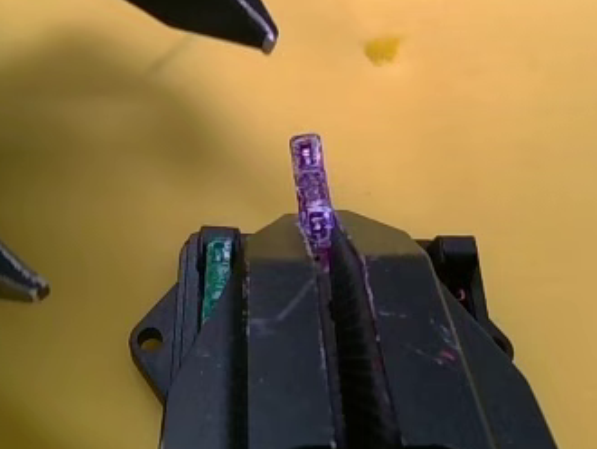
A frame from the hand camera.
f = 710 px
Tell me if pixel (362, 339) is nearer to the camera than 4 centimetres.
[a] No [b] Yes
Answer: [a] No
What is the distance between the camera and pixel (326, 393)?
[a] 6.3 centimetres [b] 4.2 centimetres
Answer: [a] 6.3 centimetres
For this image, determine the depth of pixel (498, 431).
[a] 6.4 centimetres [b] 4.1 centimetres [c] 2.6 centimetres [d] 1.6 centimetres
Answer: [a] 6.4 centimetres
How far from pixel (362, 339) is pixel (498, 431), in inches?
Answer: 0.6 inches
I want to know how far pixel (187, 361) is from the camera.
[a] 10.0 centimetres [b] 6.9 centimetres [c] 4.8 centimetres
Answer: [b] 6.9 centimetres
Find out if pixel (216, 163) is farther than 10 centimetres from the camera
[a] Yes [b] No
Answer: [a] Yes
